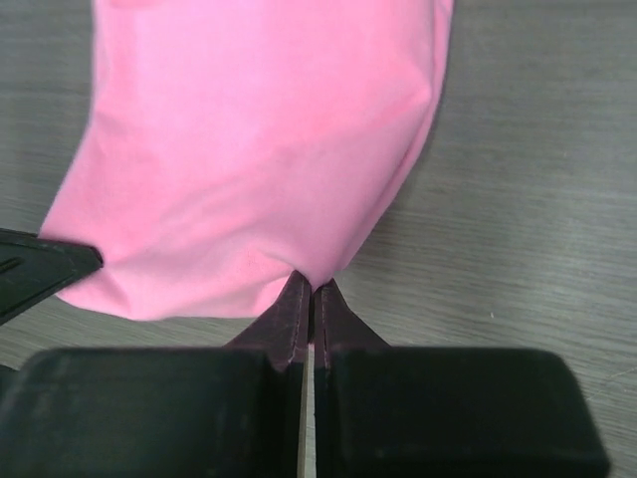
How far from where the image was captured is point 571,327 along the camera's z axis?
0.606 ft

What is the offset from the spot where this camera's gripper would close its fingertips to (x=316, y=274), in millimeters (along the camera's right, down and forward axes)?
(1, -5, -4)

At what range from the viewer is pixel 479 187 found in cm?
19.0

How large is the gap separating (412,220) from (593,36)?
111 millimetres

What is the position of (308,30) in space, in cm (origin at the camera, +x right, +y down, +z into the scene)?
(-0.6, -10.4, 19.3)

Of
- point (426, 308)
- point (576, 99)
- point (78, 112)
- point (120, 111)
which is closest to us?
point (576, 99)

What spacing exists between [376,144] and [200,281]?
11.1cm

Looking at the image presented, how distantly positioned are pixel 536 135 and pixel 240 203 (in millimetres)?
146

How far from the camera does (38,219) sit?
291mm

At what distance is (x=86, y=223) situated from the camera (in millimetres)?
228

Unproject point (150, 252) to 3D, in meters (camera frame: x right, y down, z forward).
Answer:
(-0.095, 0.008, 0.218)

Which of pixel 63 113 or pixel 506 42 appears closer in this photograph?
pixel 506 42

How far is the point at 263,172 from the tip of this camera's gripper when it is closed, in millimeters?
76

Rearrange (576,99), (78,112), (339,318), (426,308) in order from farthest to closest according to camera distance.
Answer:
(78,112) > (426,308) > (576,99) > (339,318)

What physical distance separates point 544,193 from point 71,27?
12.05 inches

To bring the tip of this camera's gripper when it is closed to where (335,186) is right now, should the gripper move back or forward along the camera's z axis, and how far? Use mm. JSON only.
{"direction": "forward", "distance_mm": 34}

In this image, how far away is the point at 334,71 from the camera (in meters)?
0.190

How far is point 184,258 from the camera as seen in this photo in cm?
20.8

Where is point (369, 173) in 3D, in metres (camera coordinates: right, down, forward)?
(0.023, -0.030, 0.180)

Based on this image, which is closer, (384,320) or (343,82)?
(343,82)

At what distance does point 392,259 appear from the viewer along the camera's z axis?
0.208 meters

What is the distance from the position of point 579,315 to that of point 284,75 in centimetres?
18.6

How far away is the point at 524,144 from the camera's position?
18.1cm

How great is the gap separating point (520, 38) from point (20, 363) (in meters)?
0.418

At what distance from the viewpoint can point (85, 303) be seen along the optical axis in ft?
0.748

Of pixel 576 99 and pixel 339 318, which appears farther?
pixel 576 99

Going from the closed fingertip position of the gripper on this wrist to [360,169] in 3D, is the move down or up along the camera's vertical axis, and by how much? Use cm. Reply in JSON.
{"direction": "up", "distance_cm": 5.0}
